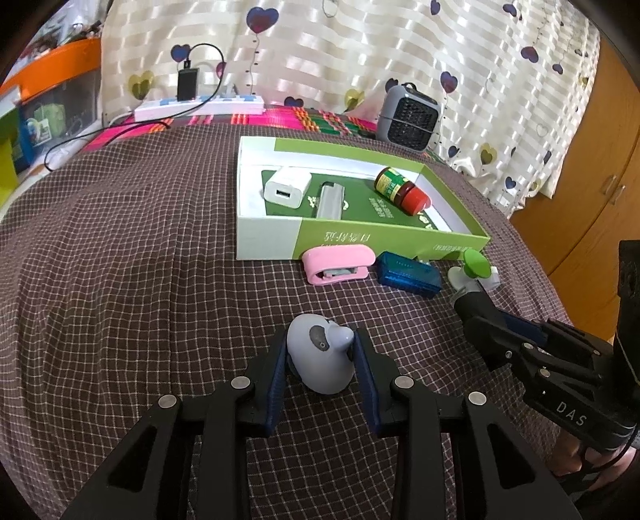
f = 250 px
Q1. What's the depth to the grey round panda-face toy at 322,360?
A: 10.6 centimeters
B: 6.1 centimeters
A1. A: 10.6 centimeters

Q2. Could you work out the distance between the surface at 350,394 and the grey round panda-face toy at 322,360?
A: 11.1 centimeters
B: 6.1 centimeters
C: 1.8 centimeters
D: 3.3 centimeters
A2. D: 3.3 centimeters

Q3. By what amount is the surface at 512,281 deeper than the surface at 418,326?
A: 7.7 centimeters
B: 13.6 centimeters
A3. A: 7.7 centimeters

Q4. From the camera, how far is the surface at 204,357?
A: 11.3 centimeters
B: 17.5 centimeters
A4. A: 11.3 centimeters

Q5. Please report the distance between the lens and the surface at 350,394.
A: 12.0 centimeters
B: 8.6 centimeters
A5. A: 12.0 centimeters

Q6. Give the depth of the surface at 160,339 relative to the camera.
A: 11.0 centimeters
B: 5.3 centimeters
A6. A: 11.0 centimeters

